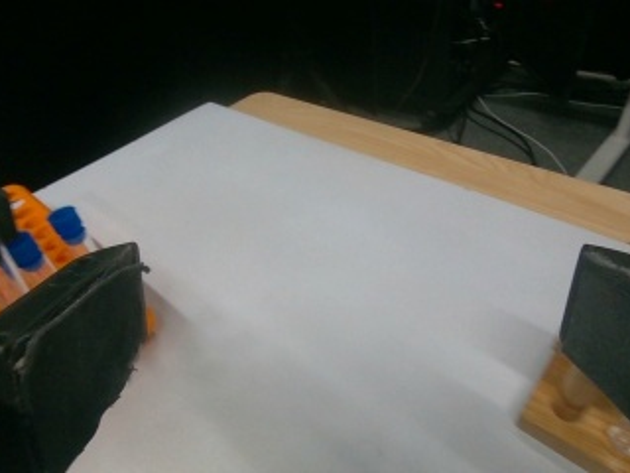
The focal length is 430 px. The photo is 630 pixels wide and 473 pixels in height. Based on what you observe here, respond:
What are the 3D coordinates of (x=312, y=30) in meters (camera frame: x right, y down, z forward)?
(-0.012, -0.746, 1.544)

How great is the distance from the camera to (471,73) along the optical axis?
1.773 m

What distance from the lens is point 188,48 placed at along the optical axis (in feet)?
4.071

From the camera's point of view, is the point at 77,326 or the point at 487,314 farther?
the point at 487,314

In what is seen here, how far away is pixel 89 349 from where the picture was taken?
0.066 m

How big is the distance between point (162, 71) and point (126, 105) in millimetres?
152

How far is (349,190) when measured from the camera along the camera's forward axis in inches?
16.66

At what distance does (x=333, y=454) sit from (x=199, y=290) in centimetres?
16.8

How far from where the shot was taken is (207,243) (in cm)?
38.7

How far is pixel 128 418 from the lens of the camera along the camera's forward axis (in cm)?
26.8

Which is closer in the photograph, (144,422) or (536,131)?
(144,422)

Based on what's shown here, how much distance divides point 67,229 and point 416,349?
8.88 inches

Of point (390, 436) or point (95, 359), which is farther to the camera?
point (390, 436)

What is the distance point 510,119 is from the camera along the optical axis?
5.699ft

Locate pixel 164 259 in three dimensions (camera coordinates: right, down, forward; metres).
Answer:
(-0.134, 0.020, 0.379)

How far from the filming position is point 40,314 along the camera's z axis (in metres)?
0.060

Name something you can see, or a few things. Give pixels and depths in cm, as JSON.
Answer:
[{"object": "wooden rack", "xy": [569, 414], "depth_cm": 22.0}]

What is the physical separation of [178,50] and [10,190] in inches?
37.45
